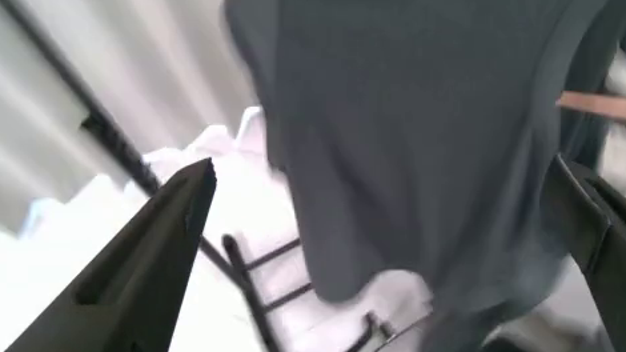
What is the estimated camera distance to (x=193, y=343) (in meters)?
1.193

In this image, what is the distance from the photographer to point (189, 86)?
1431 mm

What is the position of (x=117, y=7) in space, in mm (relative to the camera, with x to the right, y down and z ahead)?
(-507, -440, 1172)

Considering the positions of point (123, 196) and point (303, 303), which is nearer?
point (303, 303)

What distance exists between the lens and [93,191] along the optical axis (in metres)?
1.553

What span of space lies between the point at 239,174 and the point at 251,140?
14.0 cm

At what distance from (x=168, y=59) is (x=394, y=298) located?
96.6 centimetres

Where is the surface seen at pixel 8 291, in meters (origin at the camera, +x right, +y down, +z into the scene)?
(-0.933, 0.356, 1.385)

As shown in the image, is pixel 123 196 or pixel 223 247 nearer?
pixel 223 247

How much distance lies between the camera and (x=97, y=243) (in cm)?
142.9

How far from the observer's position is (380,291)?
1167 millimetres

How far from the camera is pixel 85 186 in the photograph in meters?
1.546

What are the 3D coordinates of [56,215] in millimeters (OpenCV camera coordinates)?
(-866, 135, 1523)

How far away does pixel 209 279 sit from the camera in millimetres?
1293

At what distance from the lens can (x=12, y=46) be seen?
112.2 centimetres

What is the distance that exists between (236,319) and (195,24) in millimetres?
850

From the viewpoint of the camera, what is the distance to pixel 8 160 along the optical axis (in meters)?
1.344

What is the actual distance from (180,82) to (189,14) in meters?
0.238

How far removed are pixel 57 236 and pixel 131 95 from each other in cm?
53.7

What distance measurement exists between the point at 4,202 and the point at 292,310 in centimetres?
99.4
